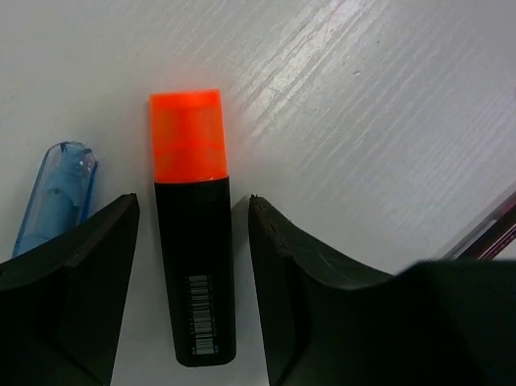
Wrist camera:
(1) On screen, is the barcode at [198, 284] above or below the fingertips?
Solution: Below.
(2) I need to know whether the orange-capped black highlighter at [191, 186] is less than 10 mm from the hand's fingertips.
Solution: No.
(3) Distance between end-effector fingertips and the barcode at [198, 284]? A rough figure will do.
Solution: 3 cm.
